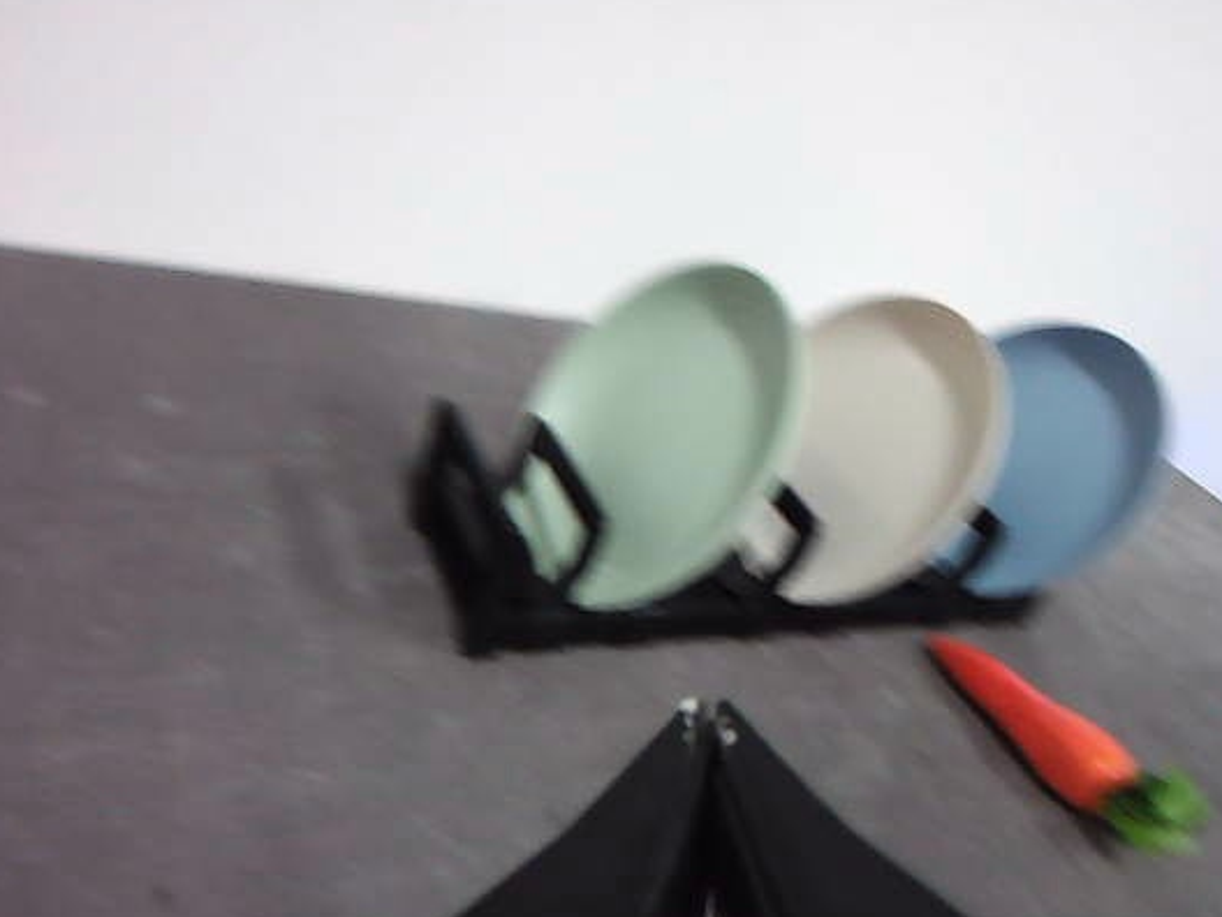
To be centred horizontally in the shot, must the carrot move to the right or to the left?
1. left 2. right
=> 1
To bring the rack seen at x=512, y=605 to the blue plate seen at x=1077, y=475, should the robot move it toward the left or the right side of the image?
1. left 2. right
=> 2
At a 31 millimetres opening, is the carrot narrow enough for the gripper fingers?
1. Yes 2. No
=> 2
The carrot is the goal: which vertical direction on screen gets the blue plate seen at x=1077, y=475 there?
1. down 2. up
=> 1
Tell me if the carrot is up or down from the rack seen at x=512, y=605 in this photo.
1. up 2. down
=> 2
